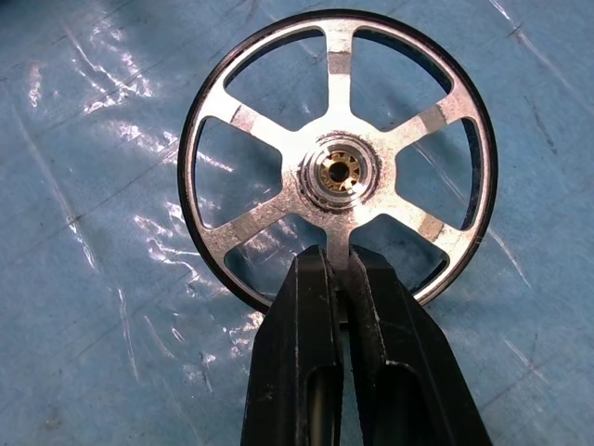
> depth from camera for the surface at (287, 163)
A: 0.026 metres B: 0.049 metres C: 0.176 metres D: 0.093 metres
D: 0.093 metres
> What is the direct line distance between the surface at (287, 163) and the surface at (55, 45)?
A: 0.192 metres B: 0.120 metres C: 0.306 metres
B: 0.120 metres
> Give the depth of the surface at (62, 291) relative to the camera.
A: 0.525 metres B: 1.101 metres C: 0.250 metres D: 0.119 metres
D: 0.119 metres
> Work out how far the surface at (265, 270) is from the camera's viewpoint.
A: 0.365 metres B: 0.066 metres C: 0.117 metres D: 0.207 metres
C: 0.117 metres
